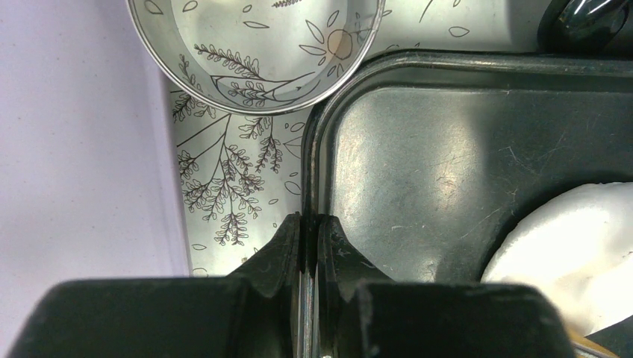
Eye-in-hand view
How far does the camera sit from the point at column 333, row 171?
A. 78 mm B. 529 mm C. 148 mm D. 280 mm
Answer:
C.
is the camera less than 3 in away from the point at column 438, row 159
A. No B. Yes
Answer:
A.
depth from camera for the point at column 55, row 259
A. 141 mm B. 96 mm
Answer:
A.
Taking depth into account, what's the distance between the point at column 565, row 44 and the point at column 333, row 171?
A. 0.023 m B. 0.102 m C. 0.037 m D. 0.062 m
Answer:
B.
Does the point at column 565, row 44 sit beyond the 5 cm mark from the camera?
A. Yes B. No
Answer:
A.
